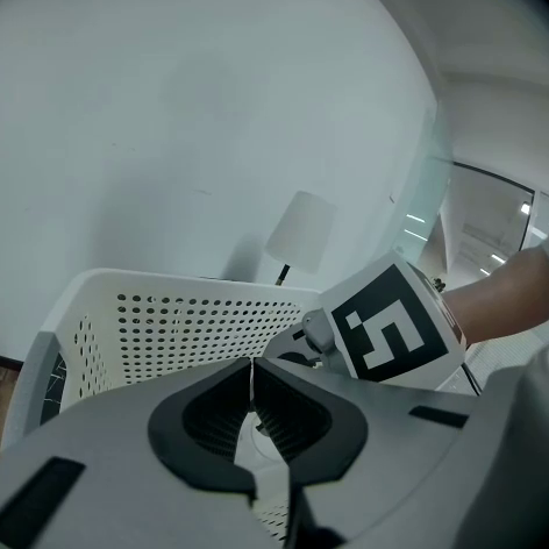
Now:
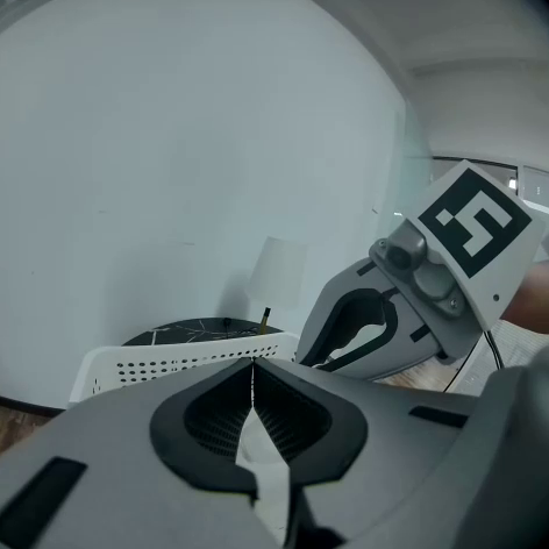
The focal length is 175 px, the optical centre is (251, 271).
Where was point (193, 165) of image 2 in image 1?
[223, 109]
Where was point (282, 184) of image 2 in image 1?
[309, 149]
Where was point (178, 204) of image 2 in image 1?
[200, 146]
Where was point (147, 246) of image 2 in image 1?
[158, 187]
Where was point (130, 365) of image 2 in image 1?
[133, 299]
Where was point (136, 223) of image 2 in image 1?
[151, 161]
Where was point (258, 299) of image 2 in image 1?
[276, 257]
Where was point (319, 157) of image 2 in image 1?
[349, 131]
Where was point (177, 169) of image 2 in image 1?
[205, 110]
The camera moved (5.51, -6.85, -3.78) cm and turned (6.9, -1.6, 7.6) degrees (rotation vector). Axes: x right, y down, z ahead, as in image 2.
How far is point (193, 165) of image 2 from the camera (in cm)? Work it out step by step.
In image 1: (223, 109)
Lens distortion: too large to triangulate
Depth by eye ~ 49.1 cm
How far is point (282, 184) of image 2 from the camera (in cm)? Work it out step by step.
In image 1: (309, 149)
Lens distortion: too large to triangulate
Depth by eye ~ 63.6 cm
